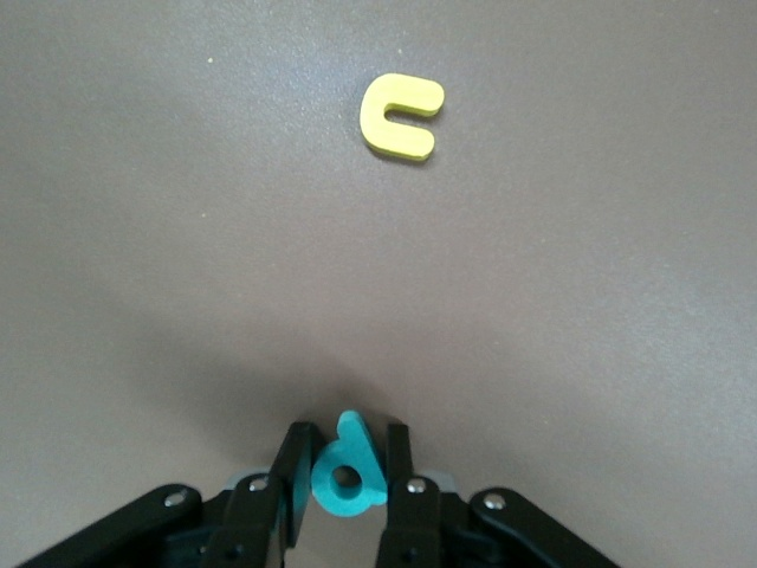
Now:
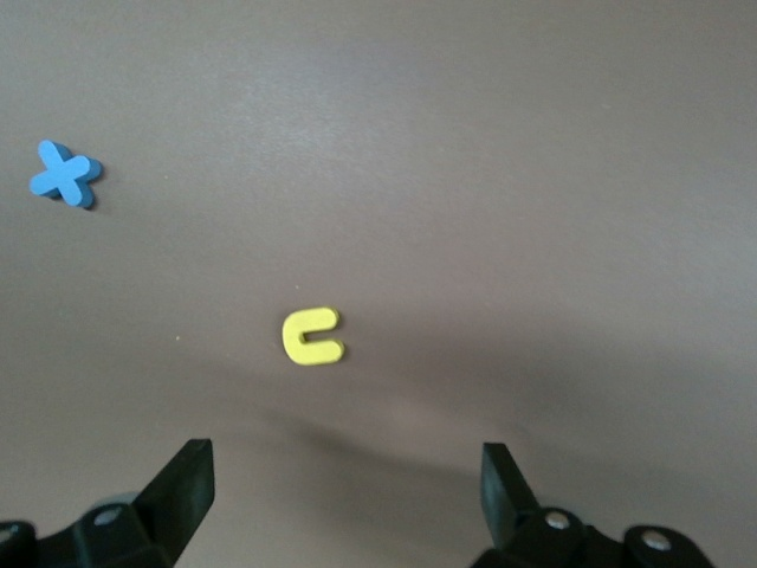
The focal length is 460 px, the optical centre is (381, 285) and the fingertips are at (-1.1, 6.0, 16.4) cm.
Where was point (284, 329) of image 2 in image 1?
[369, 90]
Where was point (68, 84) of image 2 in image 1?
out of view
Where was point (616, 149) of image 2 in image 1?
out of view
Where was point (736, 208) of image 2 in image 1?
out of view
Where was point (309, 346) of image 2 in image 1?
[393, 126]
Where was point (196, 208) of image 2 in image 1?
out of view
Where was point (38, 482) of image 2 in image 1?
out of view
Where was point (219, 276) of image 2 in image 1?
out of view
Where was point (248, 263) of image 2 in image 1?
out of view
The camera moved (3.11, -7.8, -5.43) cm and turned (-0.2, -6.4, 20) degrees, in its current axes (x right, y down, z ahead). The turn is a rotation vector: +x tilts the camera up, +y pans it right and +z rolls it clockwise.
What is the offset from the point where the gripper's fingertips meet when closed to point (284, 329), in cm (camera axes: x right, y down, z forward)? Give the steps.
Match in image 1: (369, 90)
Lens distortion: small
With the camera's turn undone = (369, 90) rotated by (0.2, 6.4, -20) degrees = (353, 96)
Shift in y = 96 - 329 = -233 px
Pixels from centre = 96 - 285 = -189 px
Depth = (focal length * move down - pixels from centre * move ahead) / shift = (460 * (-7.8) - (-189) * (-5.43)) / (-233) = (-3588 - 1026.27) / (-233) = -4614.27 / (-233) = 19.8 cm
Right of the camera = (x - centre x) * depth / focal length = (284 - 381) * 19.8 / 460 = -4.2 cm
Down from the camera = (y - centre y) * depth / focal length = (329 - 285) * 19.8 / 460 = 1.9 cm
From the fingertips = (right, down, depth) - fingertips = (-4.2, 1.9, 19.8) - (-1.1, 6.0, 16.4) = (-3.1, -4.1, 3.4) cm
Is that point where the fingertips would close? no
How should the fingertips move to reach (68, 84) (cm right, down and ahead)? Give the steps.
Match in image 1: out of view, so can't triangulate
Depth by eye ≈ 20.0 cm
Right of the camera ≈ -13.8 cm
Down from the camera ≈ -8.9 cm
From the fingertips = (right, down, depth) - fingertips = (-13.8, -8.9, 20.0) - (-1.1, 6.0, 16.4) = (-12.7, -14.9, 3.6) cm
Is that point where the fingertips would close? no
